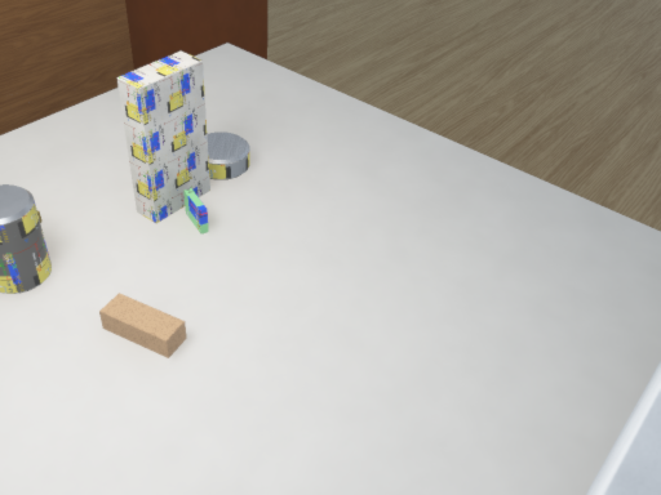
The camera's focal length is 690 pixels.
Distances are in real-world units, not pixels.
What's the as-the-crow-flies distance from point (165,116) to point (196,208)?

12.2 cm

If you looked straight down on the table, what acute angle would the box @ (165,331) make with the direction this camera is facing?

67°

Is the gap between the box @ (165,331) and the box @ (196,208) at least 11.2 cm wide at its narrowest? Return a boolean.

True

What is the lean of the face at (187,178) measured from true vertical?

0°

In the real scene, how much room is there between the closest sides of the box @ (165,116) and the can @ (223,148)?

1.6 cm

